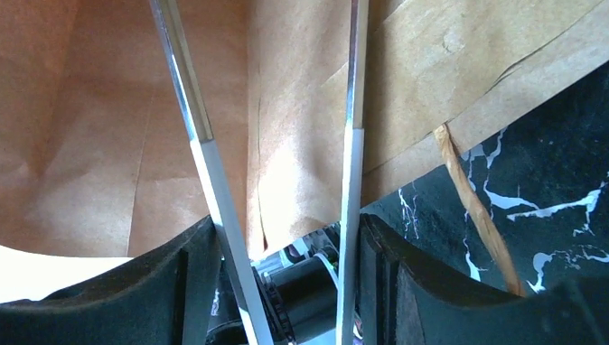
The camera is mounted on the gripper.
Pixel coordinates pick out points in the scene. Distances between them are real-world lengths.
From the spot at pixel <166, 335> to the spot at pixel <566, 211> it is 11.3 cm.
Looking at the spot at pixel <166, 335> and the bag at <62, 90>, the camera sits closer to the spot at pixel <166, 335>.
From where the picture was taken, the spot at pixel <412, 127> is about 12.7 cm away.
